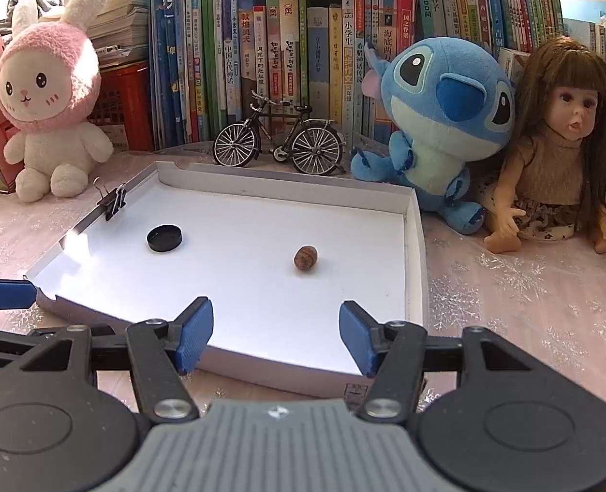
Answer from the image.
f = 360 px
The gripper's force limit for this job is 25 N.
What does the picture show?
A robot gripper faces a shallow white tray holding a small brown nut-like object and a round black object, with toys and books behind it.
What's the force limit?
The force limit is 25 N.
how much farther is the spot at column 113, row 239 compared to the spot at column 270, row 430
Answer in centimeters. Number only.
27.0
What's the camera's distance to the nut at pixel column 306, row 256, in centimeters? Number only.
29.4
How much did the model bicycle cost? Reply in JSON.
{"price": null, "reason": "The price can't be told from the photo."}
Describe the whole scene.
A shallow white tray with a small brown nut-like object and a round black object sits on a pale pink patterned cloth, with a black binder clip on its edge. Behind it are a pink and white bunny plush, a model bicycle, a blue plush and a long-haired doll in front of a row of books. A dark gripper with blue fingertips reaches in from the bottom.
